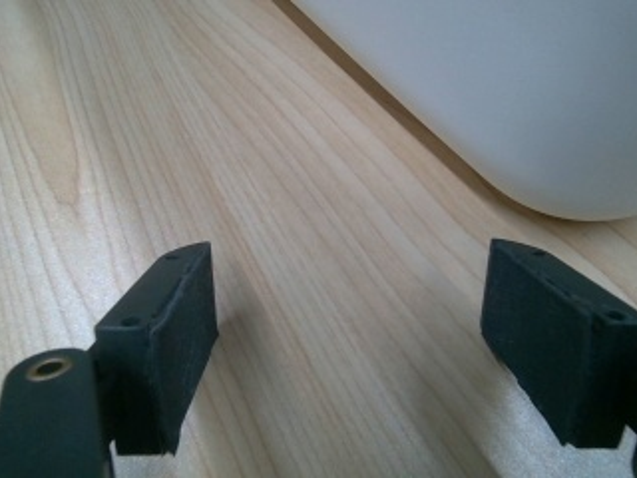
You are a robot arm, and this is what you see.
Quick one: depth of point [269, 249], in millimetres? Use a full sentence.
The estimated depth of point [269, 249] from the camera is 117 millimeters.
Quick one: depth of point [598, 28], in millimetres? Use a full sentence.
The estimated depth of point [598, 28] from the camera is 76 millimeters.
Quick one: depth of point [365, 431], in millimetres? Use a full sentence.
The estimated depth of point [365, 431] from the camera is 94 millimeters.
